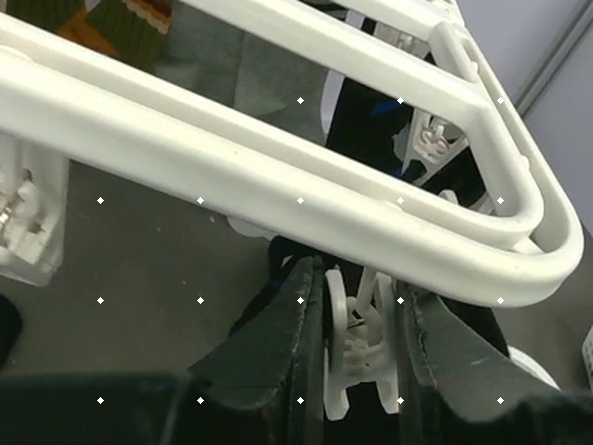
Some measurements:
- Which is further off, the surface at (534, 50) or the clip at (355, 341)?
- The surface at (534, 50)
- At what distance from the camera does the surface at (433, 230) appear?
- 0.113 metres
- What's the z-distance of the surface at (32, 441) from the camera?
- 0.036 metres
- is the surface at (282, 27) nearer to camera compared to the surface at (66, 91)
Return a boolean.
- False
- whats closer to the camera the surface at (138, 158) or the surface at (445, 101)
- The surface at (138, 158)
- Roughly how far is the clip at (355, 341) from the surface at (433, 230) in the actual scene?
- 0.040 metres
